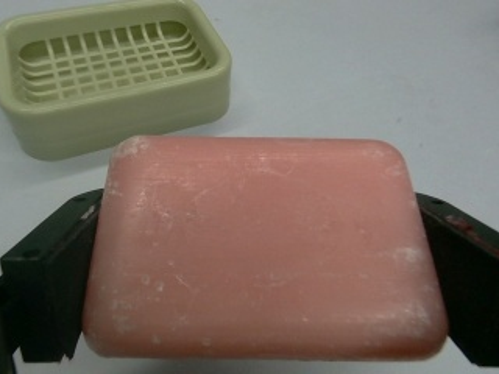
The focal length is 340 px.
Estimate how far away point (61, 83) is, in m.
0.191
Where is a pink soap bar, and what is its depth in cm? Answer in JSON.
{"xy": [262, 257], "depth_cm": 7.1}
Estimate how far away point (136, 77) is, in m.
0.198
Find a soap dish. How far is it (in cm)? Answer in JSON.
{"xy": [111, 70], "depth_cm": 19.7}
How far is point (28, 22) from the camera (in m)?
0.193
